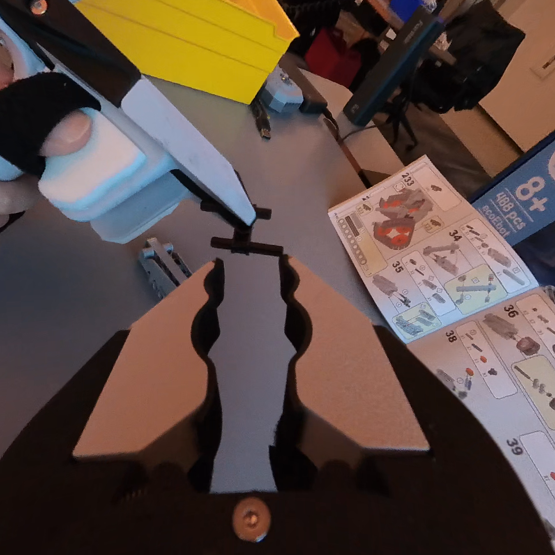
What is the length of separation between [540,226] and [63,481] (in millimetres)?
372

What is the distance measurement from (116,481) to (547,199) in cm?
37.0

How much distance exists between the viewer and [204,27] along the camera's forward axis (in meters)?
0.351

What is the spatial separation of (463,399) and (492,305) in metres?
0.089

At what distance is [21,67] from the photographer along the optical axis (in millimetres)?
131

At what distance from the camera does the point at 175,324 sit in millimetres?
93

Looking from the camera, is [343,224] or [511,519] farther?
[343,224]

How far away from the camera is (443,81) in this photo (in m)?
2.615

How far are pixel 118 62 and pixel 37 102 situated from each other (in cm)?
3.1

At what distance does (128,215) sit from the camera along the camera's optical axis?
0.156 meters

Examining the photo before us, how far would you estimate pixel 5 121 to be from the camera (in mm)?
107

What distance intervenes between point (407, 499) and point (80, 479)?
0.188 ft

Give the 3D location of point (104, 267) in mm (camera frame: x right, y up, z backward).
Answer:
(-122, 6, -224)

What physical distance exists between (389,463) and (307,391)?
21 millimetres

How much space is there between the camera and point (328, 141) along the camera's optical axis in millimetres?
539

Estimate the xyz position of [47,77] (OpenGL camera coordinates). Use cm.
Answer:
(-8.1, 7.0, -11.3)

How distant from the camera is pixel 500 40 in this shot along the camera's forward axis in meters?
2.475

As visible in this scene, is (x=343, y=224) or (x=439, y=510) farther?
(x=343, y=224)

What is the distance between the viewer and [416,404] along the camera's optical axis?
0.240ft

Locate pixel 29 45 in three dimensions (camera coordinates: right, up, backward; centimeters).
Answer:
(-9.7, 8.9, -12.6)
